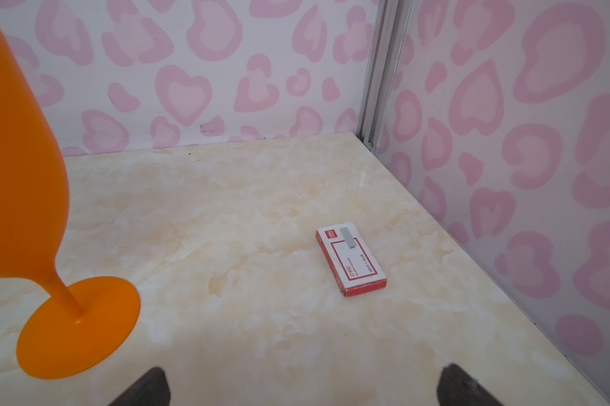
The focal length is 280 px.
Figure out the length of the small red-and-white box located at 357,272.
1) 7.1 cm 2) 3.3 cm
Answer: 1)
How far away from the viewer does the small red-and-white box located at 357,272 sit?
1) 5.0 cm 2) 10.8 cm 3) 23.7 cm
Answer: 3)
